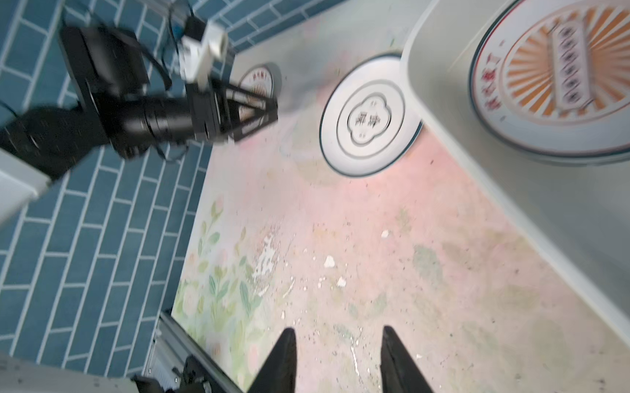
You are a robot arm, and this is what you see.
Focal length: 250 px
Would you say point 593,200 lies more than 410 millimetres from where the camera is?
no
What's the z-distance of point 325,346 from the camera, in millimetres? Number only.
357
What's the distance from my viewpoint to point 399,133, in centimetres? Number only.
34.6
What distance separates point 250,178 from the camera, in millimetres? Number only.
566
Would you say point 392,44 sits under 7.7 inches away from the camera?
no
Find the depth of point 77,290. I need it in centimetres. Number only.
58.9
